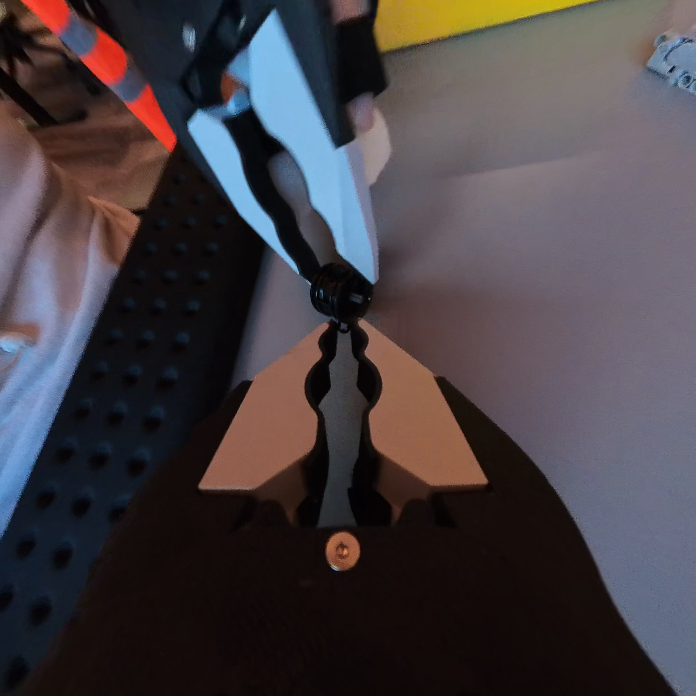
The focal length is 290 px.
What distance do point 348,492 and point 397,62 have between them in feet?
1.13

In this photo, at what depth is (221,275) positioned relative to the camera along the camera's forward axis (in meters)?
0.18

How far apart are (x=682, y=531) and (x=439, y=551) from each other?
0.14 meters

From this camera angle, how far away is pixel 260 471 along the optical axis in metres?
0.07

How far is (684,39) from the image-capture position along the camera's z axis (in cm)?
18.2

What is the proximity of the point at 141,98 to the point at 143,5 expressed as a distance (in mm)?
1159

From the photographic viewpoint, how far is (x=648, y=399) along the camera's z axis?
134 mm

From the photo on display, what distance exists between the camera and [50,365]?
178 millimetres

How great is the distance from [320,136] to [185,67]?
2.44 inches

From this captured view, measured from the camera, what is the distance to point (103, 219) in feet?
0.79

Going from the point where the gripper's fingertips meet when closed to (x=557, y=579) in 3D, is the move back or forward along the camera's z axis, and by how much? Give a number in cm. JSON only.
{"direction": "back", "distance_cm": 10.3}

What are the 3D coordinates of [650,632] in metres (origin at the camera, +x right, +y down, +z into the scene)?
(0.112, 0.105, 0.108)

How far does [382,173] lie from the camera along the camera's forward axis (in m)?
0.21

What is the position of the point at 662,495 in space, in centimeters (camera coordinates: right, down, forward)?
(13.1, 6.1, 12.1)

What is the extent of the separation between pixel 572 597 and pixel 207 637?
5.7 cm

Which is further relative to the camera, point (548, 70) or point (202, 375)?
point (548, 70)

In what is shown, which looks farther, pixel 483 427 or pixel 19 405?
pixel 19 405

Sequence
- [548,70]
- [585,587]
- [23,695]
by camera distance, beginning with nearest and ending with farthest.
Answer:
[585,587]
[23,695]
[548,70]

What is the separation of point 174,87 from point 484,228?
174 millimetres

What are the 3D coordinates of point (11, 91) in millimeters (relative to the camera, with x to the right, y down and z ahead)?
(-1926, -1468, 1671)

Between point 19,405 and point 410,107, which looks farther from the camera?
point 410,107

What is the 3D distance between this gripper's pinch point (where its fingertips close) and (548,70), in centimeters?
25.7

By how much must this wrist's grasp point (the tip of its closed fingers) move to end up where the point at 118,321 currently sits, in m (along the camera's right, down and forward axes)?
(-0.142, -0.003, 0.029)

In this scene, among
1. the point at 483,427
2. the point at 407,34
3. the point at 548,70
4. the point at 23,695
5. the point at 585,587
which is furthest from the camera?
the point at 407,34

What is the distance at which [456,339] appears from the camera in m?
0.16

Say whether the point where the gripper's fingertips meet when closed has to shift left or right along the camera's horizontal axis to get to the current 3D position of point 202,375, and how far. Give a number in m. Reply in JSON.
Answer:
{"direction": "left", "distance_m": 0.079}

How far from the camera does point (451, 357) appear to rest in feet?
0.52
